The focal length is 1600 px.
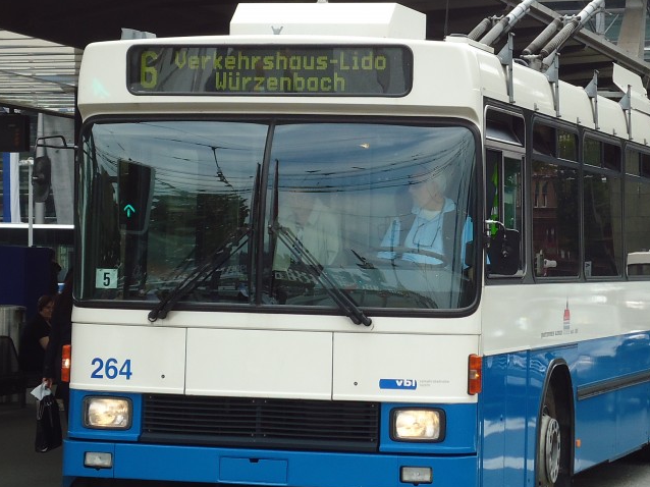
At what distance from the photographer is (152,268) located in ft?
30.2

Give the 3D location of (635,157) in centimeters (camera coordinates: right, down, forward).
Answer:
(256, -71, 1309)

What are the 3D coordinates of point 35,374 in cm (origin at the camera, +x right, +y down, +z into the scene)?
(-328, 148, 1852)

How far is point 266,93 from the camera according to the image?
908 centimetres

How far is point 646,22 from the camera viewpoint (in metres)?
53.5

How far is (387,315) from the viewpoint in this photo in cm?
876

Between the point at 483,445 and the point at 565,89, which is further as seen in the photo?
the point at 565,89

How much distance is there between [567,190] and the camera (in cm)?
1095

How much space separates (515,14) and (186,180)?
5.29 metres

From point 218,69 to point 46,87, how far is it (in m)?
12.7

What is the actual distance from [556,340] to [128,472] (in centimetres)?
305

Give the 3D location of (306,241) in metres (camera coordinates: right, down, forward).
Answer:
(-0.10, -0.01, 8.89)

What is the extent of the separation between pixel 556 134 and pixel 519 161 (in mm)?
1043

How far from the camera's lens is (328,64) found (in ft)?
29.8

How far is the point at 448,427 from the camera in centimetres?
871

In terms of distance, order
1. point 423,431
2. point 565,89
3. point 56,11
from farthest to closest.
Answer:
point 56,11 > point 565,89 > point 423,431

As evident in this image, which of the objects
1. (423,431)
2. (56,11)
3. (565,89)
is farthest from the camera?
(56,11)

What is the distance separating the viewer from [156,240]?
9.15 m

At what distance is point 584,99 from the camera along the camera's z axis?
38.2 feet

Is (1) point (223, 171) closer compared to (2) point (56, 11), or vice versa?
(1) point (223, 171)

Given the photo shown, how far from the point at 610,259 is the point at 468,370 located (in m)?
3.73

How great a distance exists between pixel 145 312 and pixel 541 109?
9.88ft

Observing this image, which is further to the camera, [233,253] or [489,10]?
[489,10]
